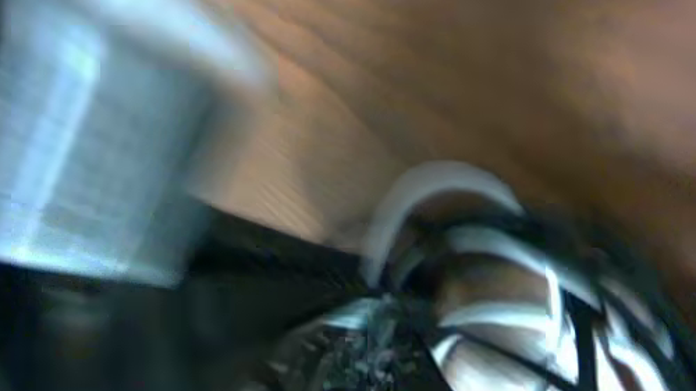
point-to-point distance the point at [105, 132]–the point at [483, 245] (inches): 4.0
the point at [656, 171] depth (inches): 3.9
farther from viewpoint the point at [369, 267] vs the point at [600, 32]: point at [369, 267]
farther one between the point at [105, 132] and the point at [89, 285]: point at [89, 285]
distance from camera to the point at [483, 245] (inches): 5.1
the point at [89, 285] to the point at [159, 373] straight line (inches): 0.9
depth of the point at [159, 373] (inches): 3.3
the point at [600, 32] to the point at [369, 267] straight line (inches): 3.5
